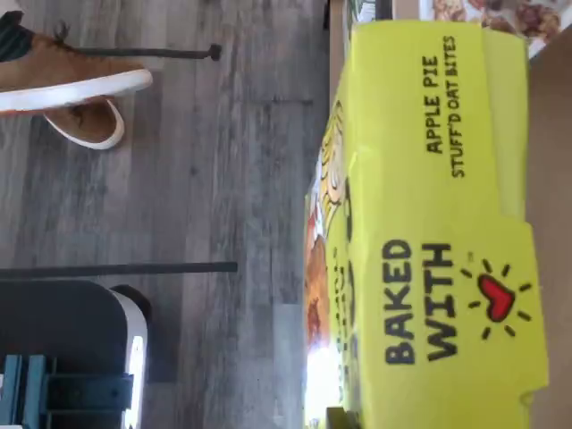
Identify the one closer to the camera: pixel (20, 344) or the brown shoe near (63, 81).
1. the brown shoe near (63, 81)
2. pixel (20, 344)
2
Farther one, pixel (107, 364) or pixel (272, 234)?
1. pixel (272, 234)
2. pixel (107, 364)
1
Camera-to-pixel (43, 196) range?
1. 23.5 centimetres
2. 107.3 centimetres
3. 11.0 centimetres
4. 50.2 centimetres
2
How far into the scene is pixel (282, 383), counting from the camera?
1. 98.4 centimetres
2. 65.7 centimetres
1
